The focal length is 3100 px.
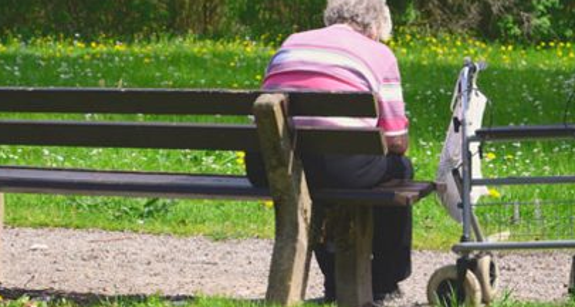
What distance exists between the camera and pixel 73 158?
1944 centimetres

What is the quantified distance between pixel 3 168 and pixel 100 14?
26.0 meters

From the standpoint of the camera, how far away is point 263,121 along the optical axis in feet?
36.1

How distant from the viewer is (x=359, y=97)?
10.9 metres

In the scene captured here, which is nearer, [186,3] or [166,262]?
[166,262]

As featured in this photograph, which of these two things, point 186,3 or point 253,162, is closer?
point 253,162

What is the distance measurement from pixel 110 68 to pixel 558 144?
877 cm

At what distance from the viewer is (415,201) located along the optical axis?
11289mm

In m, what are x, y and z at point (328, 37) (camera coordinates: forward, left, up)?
(11.99, -0.16, 0.45)

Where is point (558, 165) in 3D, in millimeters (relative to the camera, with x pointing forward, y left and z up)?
(18630, -1630, -72)

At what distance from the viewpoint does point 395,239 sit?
40.5ft

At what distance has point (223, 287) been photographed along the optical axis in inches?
530

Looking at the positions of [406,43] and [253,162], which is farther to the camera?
[406,43]

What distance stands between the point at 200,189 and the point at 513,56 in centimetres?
2227

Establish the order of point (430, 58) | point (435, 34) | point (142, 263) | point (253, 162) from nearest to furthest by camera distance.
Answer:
1. point (253, 162)
2. point (142, 263)
3. point (430, 58)
4. point (435, 34)

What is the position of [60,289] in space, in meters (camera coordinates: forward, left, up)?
(13.42, 0.98, -0.59)

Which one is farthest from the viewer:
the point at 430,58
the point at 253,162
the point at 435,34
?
the point at 435,34

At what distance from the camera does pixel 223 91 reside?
1119cm

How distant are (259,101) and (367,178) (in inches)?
36.5

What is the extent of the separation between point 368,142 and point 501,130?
629mm

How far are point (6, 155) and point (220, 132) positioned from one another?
27.2 feet

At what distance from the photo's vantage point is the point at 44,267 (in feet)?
47.4

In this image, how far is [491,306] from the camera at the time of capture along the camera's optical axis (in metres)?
10.9
